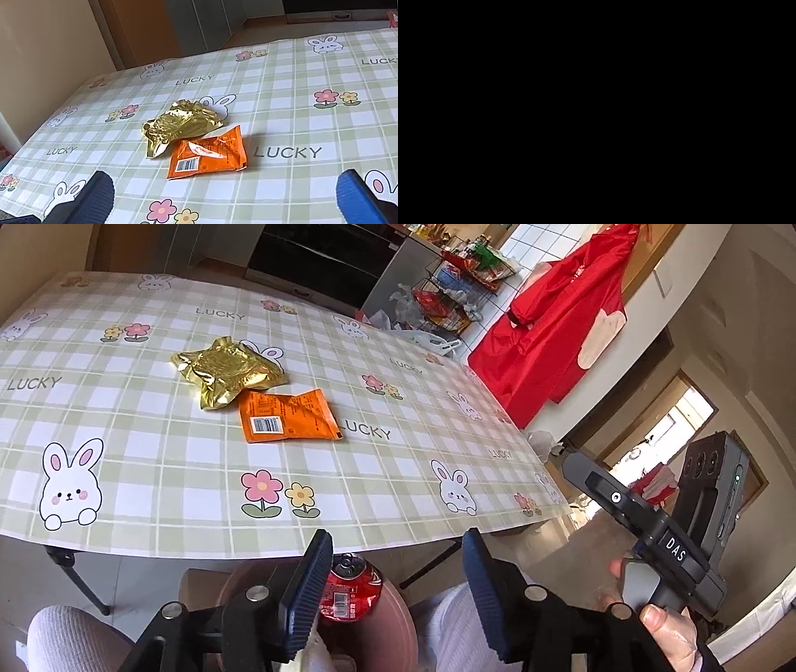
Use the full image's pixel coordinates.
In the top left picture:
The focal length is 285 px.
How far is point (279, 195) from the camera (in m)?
0.324
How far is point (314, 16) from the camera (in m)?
2.132
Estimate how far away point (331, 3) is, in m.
2.023
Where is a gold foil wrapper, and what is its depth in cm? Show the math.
Position in the image: (180, 123)
Edge pixels: (145, 141), (209, 108)
Apparent span = sqrt((209 - 145)^2 + (141 - 108)^2) = 72 px
Real span: about 12.5 cm
Distance from the camera = focal length * real span / apparent span = 285 * 12.5 / 72 = 49.5 cm
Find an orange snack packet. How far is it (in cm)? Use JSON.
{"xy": [209, 153], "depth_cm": 40.7}
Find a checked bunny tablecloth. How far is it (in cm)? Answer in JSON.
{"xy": [364, 146], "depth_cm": 34.9}
